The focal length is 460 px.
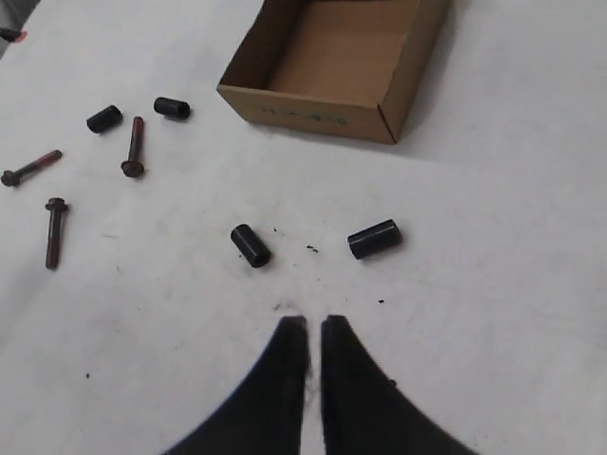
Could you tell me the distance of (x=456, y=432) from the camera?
0.837 feet

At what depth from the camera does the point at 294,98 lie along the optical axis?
1.081ft

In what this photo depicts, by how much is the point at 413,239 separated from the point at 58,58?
0.500 m

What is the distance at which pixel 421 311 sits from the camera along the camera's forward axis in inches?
11.25

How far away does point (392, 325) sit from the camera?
0.290 meters

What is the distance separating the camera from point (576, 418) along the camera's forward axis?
0.772 ft

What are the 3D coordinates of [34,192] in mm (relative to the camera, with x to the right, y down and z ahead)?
(-288, -15, 488)

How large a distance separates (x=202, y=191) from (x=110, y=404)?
0.581ft

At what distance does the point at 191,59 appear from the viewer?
466 millimetres

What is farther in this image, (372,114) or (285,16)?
(285,16)

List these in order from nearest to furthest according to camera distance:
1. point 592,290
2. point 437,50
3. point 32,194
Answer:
point 592,290 → point 437,50 → point 32,194

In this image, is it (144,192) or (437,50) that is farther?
(144,192)

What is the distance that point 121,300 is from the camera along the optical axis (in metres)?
0.385

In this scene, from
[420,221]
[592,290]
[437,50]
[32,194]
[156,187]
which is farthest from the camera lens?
[32,194]

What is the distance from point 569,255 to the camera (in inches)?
10.42

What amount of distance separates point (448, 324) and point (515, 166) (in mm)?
109

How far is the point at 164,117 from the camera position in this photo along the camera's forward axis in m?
0.449

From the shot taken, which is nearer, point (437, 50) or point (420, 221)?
point (420, 221)

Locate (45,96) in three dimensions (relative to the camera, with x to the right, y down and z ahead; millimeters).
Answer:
(-310, -130, 548)

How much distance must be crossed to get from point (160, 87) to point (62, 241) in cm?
17.6

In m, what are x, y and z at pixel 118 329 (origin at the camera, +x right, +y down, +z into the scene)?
(-0.155, 0.099, 0.376)

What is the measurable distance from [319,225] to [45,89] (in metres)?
0.416

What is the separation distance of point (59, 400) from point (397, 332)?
0.281 metres
